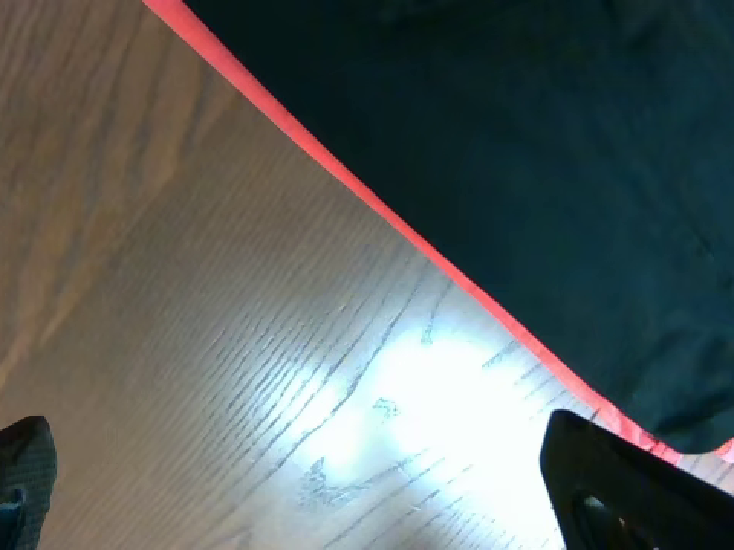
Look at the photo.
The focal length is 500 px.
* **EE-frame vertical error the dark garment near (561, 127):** up by 1.3 inches
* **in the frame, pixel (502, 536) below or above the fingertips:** below
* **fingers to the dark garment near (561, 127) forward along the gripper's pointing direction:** 7.8 inches
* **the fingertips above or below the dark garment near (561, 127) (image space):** below
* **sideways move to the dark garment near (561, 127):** right by 5.5 inches
